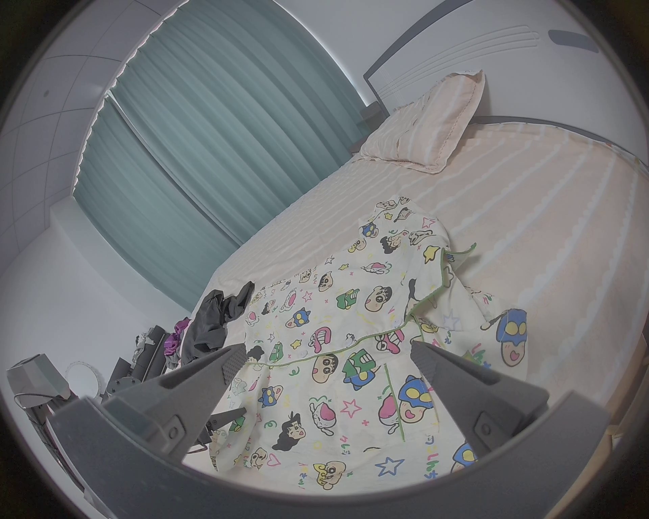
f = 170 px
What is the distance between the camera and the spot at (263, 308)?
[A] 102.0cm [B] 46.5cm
B
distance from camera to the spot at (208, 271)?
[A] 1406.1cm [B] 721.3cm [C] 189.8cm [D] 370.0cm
C
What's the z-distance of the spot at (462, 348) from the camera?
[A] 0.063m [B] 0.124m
B
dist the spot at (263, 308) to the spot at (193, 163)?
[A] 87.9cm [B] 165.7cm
B
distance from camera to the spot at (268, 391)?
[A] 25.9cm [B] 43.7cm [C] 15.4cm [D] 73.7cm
A
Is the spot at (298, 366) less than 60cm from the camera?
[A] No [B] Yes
B
